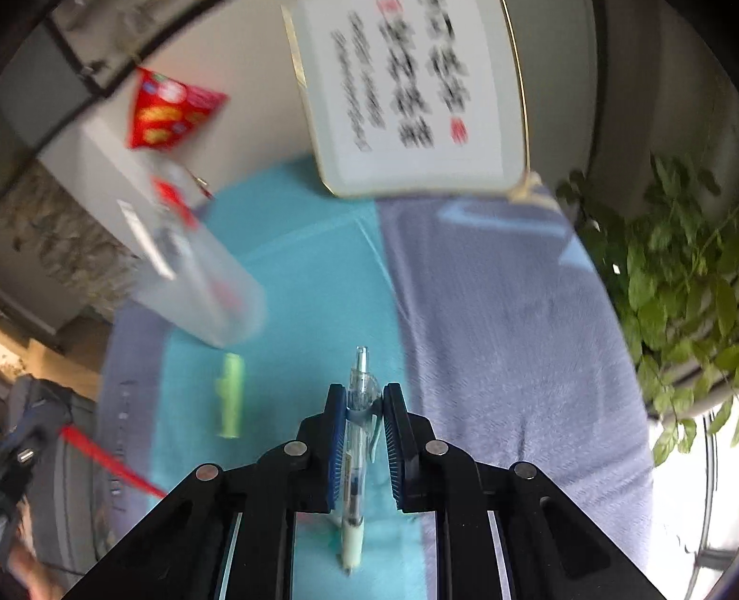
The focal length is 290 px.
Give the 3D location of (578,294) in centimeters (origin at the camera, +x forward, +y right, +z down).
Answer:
(16.5, 14.4, -0.6)

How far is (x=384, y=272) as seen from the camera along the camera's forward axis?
222mm

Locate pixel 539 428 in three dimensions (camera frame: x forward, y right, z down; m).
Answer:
(0.134, 0.097, 0.071)

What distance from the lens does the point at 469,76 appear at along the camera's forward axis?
17.2cm

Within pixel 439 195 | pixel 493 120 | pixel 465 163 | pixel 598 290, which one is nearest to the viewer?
pixel 598 290

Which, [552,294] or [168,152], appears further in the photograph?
[168,152]

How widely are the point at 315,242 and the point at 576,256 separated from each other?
223 mm

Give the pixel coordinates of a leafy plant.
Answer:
[674, 301]

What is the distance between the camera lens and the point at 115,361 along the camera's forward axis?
0.959 feet

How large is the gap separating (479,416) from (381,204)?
0.650ft

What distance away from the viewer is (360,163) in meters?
0.25

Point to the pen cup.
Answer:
(200, 287)

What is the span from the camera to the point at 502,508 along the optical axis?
0.06m

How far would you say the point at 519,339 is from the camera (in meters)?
0.17

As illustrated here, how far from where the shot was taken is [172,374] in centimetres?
24.2

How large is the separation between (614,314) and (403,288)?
0.16 meters

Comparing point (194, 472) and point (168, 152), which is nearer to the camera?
point (194, 472)

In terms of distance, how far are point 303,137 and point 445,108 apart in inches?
17.15

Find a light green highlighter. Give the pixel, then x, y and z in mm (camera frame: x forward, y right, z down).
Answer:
(231, 396), at (195, -104, 72)

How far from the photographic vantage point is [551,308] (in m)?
0.17

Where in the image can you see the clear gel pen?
(357, 443)
